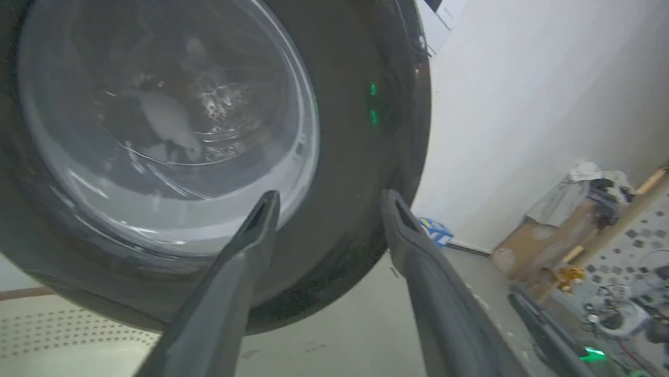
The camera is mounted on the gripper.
The estimated depth of the surface at (74, 328) from the camera is 398 mm.
From where the picture was taken, the surface at (52, 302) is about 360 mm away.
The z-distance from the camera to the surface at (126, 351) is 442 mm.
The camera is separated from the surface at (85, 350) by 414 mm.
The surface at (276, 339) appears at a camera distance of 684 mm.
The surface at (104, 336) lies at roughly 429 mm from the camera.
